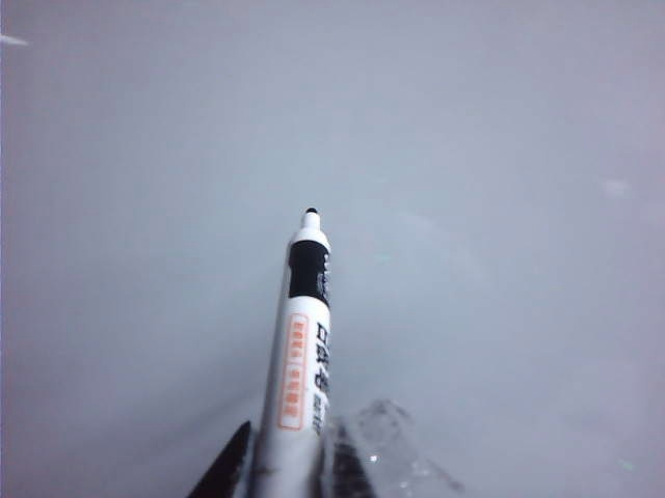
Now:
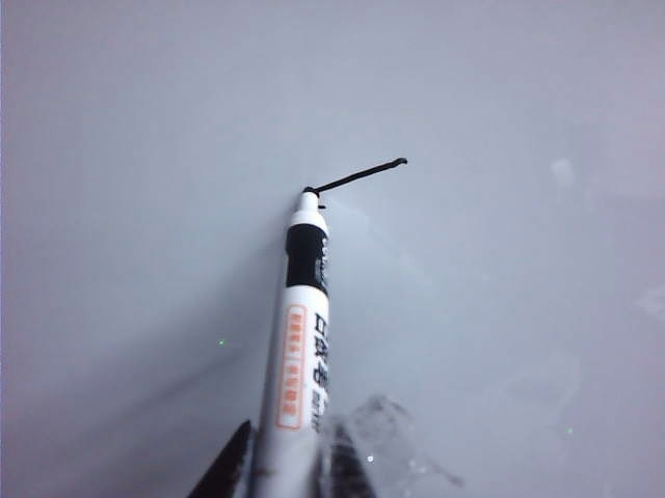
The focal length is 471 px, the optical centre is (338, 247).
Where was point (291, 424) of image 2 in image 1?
moved
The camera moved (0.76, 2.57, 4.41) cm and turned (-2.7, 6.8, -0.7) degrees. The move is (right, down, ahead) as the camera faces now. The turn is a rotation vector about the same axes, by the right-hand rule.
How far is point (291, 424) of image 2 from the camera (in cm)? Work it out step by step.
Same point in image 1: it moved, so can't triangulate
Depth: about 8.9 cm
